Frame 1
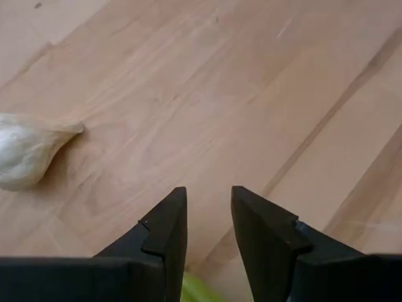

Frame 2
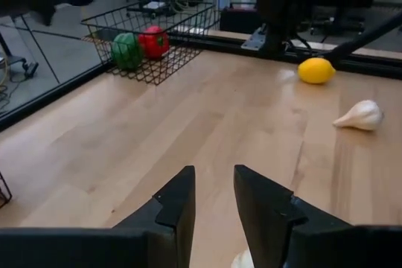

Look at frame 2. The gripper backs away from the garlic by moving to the left.
